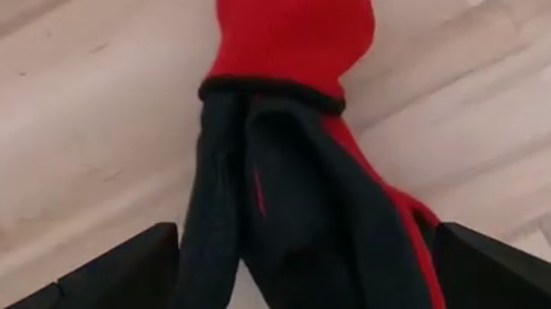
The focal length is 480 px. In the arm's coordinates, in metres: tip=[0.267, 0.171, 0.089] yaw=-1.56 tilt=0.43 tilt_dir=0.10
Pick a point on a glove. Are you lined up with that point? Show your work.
Glove: at (297, 211)
Going straight down, the gripper lands at: (304, 234)
Error right in the picture ≈ -0.003 m
Error up in the picture ≈ 0.008 m
Picture right, in the arm's axes = (cos(yaw), sin(yaw)) = (cos(-1.56), sin(-1.56)) = (0.011, -1.000)
Picture up, in the arm's axes = (-sin(yaw), cos(yaw)) = (1.000, 0.011)
Move = error right * picture right + error up * picture up = -0.003 * (0.011, -1.000) + 0.008 * (1.000, 0.011) = (0.008, 0.003) m
Goal = tip + move = (0.267, 0.171) + (0.008, 0.003) = (0.275, 0.174) m
Distance to move = sqrt(0.008^2 + 0.003^2) = 0.009 m
Lined up (within 0.02 m)? 0.009 < 0.02, so yes
